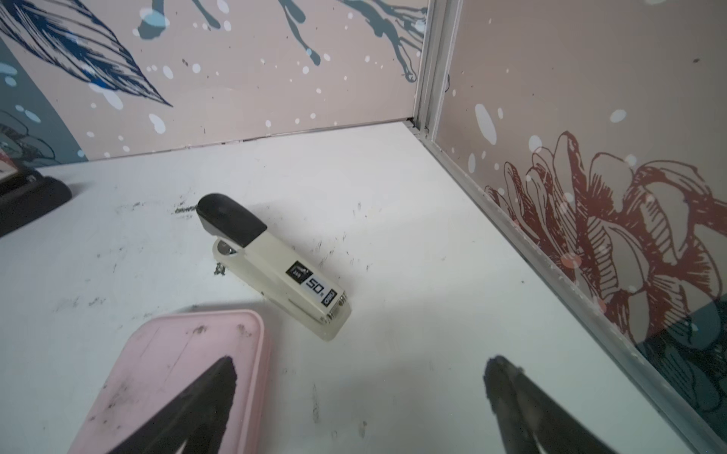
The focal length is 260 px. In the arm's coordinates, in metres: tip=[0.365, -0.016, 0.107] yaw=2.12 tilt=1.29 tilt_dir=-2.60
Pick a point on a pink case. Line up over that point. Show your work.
Pink case: pixel (172, 349)
Going straight down, the gripper lands at: (354, 430)
Error right in the image ≈ -0.116 m
Error up in the image ≈ 0.034 m
Image right, in the arm's axes = (cos(yaw), sin(yaw)) = (cos(2.12), sin(2.12)) = (-0.522, 0.853)
Image up, in the arm's axes = (-sin(yaw), cos(yaw)) = (-0.853, -0.522)
Move = error right * image right + error up * image up = -0.116 * (-0.522, 0.853) + 0.034 * (-0.853, -0.522) = (0.032, -0.117) m
Goal = tip + move = (0.365, -0.016) + (0.032, -0.117) = (0.397, -0.133) m
Distance to move = sqrt(0.032^2 + (-0.117)^2) = 0.121 m
Already lined up (within 0.02 m)? 0.121 >= 0.02, so no
